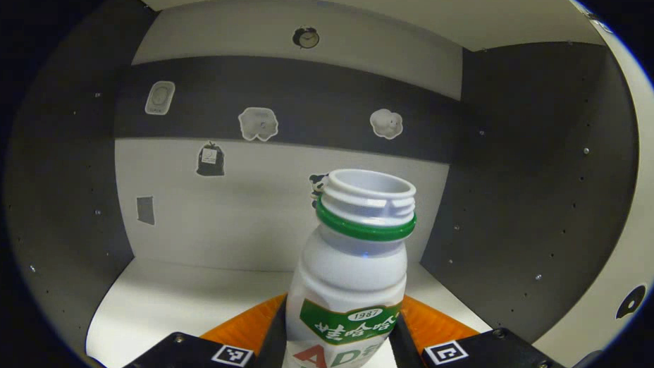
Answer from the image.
depth to the bottle at (350, 273): 3.0 in
line length the white shelf at (170, 300) to the bottle at (350, 273): 11.0 in
the spot at (255, 314) / the spot at (263, 173) distance: 7.6 in
foreground pick, the spot at (255, 314) vs the white shelf at (170, 300): the spot at (255, 314)
front-most of the spot at (360, 314), the spot at (459, 293): the spot at (360, 314)
